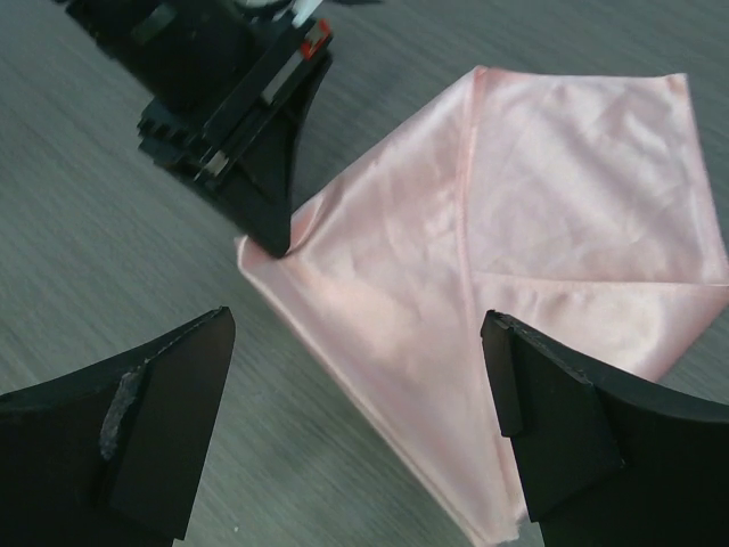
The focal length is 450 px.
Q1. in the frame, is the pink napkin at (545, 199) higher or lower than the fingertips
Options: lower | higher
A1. higher

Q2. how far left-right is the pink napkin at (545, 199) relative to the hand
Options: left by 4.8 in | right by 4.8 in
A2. right by 4.8 in

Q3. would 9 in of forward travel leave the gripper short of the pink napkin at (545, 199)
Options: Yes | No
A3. No

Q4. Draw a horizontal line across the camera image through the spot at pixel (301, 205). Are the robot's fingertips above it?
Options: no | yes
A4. no

